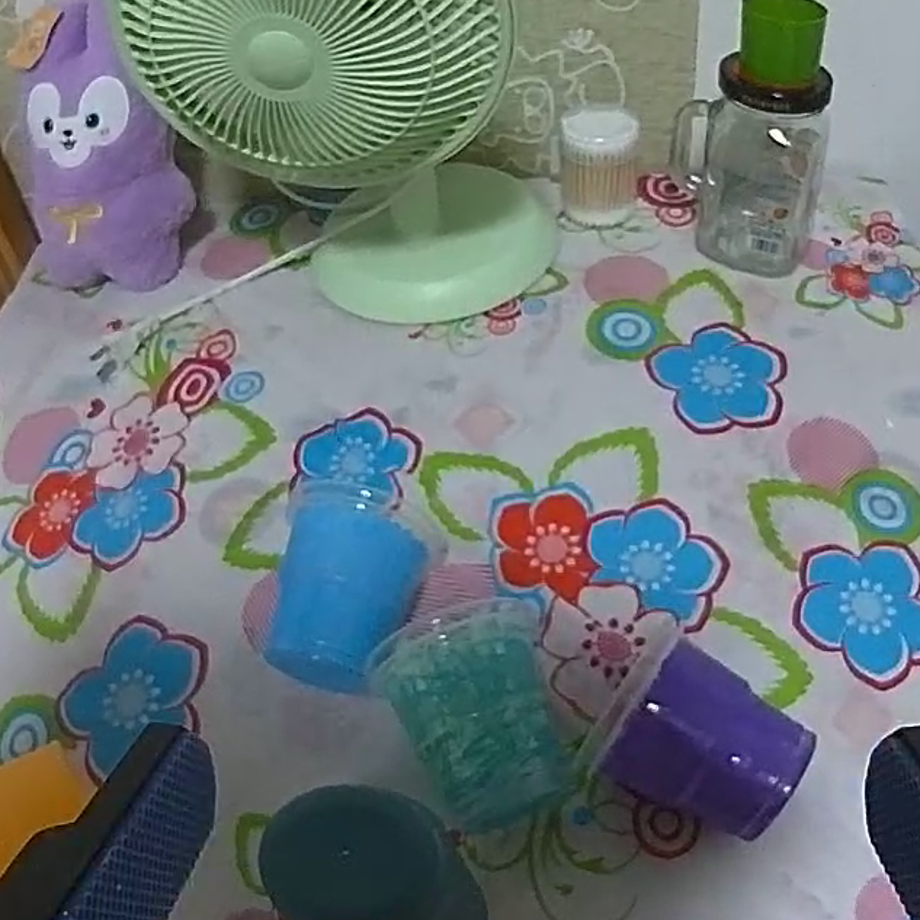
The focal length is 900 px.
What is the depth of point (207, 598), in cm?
44.8
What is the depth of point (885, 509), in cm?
46.4
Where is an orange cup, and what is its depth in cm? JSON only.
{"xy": [2, 814], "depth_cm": 31.7}
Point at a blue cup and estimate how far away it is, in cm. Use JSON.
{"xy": [339, 584], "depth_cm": 38.3}
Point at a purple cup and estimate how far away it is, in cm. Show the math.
Pixel: (699, 737)
Edges: (675, 809), (752, 689)
Size in the image = sqrt((752 - 675)**2 + (809 - 689)**2) = 143 px
True size ~ 5.6 cm
Distance from the camera = focal length * true size / size in the image = 900 * 5.6 / 143 = 35.2 cm
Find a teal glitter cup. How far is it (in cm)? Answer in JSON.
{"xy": [477, 720], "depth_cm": 33.9}
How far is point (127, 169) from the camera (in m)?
0.554
